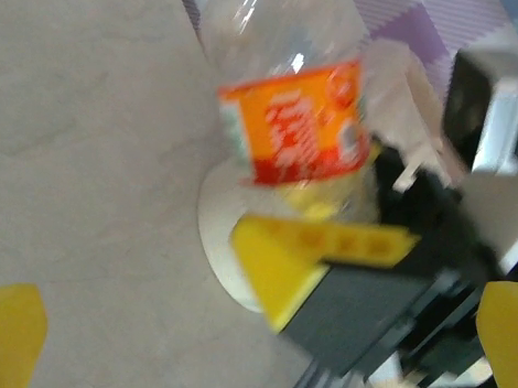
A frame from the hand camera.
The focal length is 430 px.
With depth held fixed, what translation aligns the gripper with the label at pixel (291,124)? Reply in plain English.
Shift 1.2 cm right and 0.8 cm up.
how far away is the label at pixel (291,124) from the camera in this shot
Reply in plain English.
Approximately 16.0 cm.
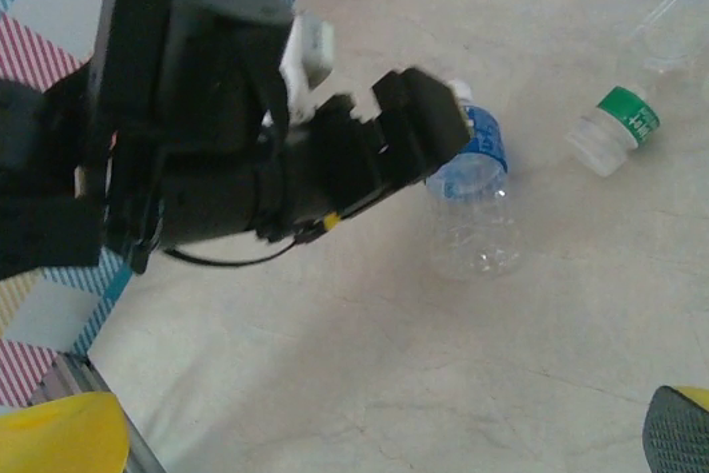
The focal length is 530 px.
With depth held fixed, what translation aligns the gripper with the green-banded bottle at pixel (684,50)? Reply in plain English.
Shift 18.5 cm right and 2.5 cm up.
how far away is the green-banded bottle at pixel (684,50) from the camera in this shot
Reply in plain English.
Approximately 31.7 cm.
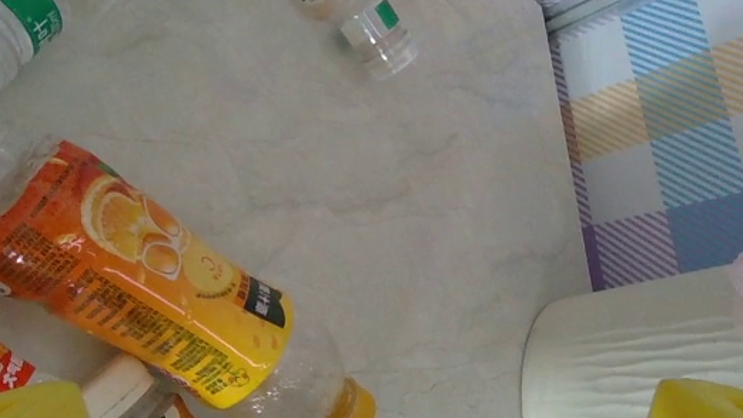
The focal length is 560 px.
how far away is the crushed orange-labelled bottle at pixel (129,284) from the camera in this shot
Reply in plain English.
Approximately 21.1 cm.
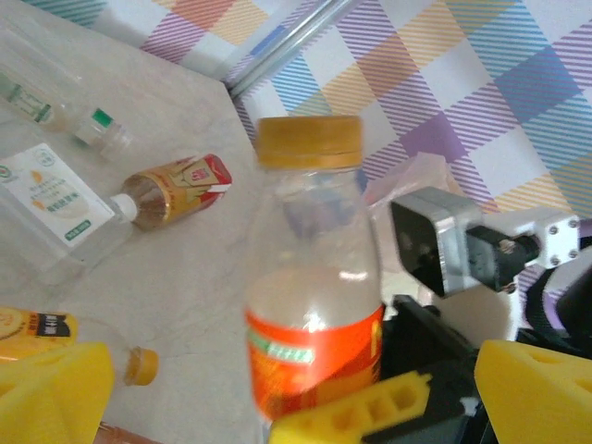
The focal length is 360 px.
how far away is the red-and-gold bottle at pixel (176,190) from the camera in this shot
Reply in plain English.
Approximately 41.1 cm.
